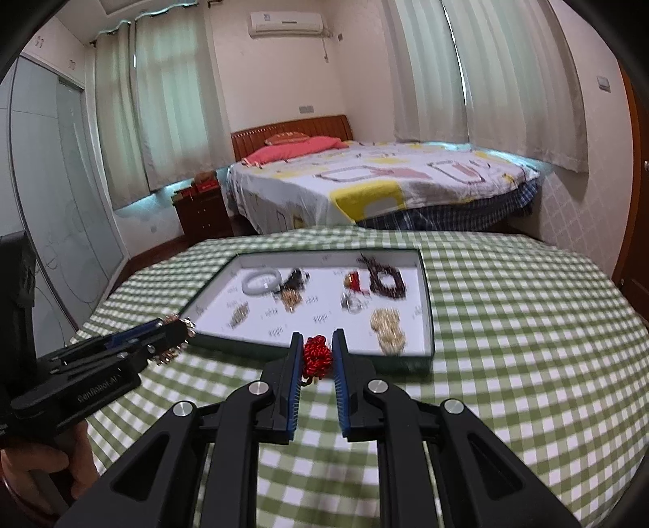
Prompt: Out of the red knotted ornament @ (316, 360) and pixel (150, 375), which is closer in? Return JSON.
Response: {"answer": "red knotted ornament @ (316, 360)"}

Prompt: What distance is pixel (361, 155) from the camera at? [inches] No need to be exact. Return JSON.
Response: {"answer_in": 52}

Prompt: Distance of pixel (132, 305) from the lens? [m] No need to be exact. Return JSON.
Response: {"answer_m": 0.44}

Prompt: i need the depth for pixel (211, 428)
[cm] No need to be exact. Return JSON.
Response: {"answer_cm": 6}

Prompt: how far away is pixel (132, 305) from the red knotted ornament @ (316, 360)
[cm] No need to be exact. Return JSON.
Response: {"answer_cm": 51}

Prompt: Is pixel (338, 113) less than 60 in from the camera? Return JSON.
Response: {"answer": false}

